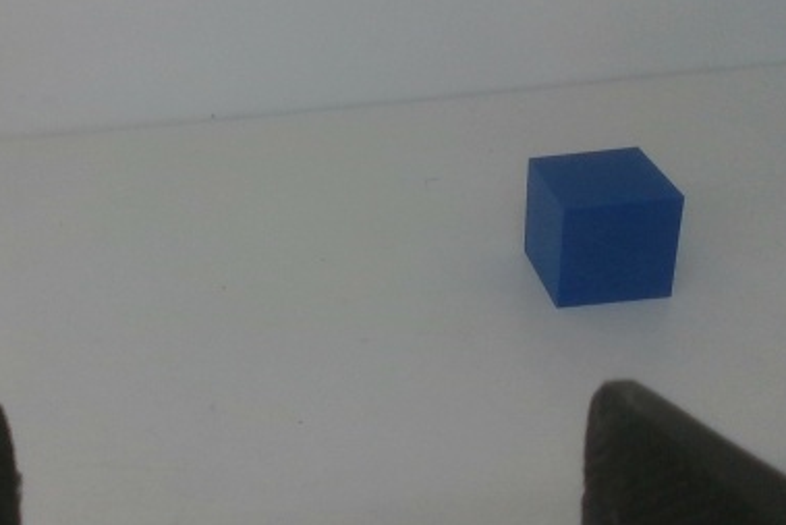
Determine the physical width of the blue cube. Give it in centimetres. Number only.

6.7

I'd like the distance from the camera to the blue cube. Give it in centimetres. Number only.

38.2

